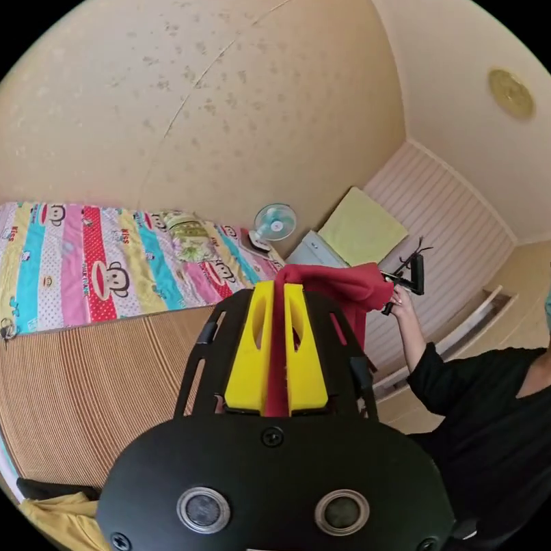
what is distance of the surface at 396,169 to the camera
8.7 feet
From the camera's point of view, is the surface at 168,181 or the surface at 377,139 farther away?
the surface at 377,139
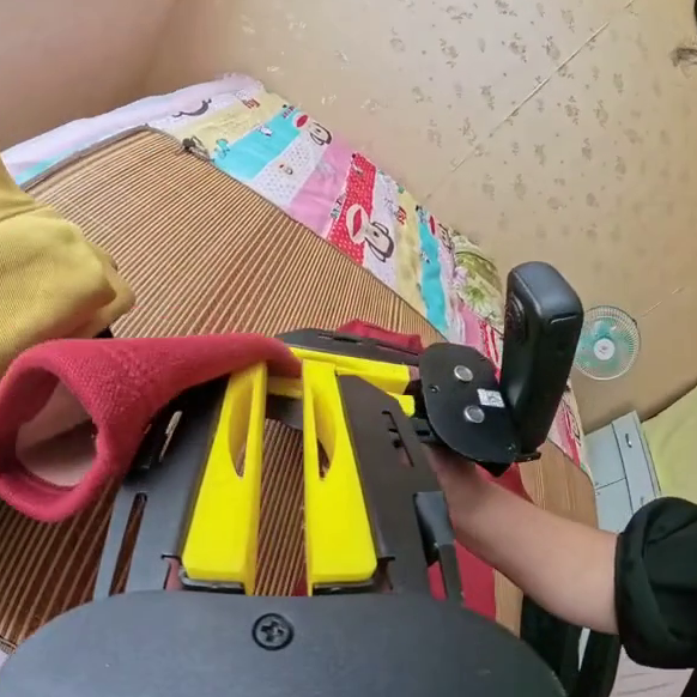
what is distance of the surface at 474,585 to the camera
1.9 feet
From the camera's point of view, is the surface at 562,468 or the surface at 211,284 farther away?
the surface at 562,468
